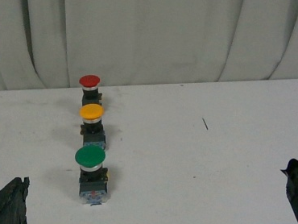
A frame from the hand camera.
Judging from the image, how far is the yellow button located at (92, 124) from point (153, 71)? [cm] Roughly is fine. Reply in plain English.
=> Roughly 26 centimetres in a straight line.
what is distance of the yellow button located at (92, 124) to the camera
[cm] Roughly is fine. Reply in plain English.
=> Maybe 49 centimetres.
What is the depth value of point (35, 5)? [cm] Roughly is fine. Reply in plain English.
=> Roughly 57 centimetres from the viewpoint.
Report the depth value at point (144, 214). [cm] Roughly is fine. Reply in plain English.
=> Roughly 42 centimetres.
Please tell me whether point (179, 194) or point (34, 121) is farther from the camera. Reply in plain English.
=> Point (34, 121) is the more distant one.
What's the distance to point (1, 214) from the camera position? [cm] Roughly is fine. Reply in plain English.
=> I'd estimate 8 centimetres.
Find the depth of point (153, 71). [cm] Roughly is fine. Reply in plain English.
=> Somewhere near 70 centimetres.
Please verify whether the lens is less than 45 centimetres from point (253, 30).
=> no
